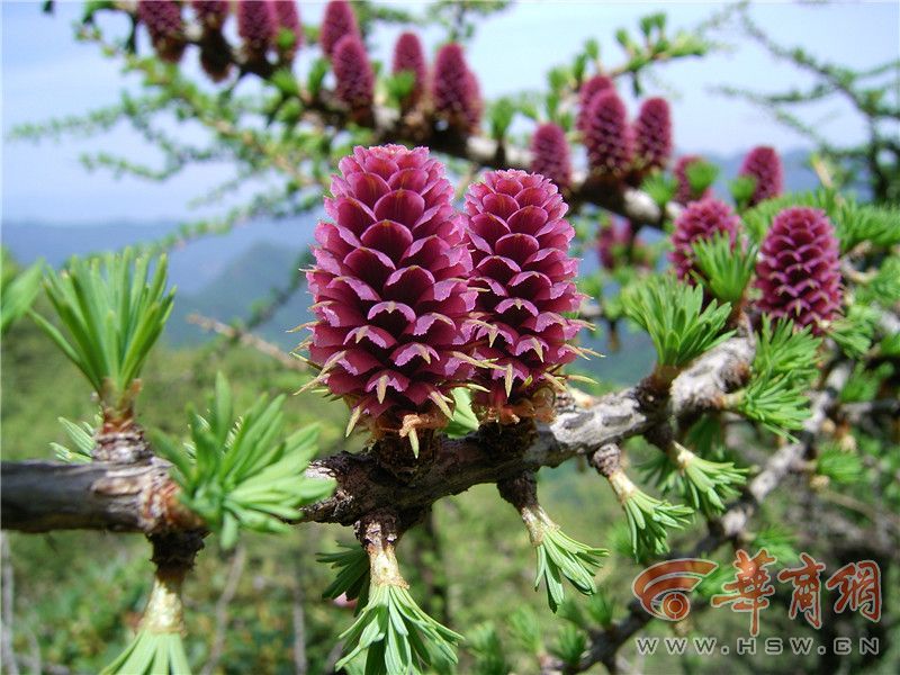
**Looking at this photo, what's the depth of the new spring growth at pixel x=552, y=545?**
About 0.095 m.

**Looking at this photo, what's the depth of the spot at pixel x=165, y=536?**
About 0.080 m.

**Looking at this photo, what's the depth of the pink larch cone at pixel x=392, y=289?**
About 0.089 m.

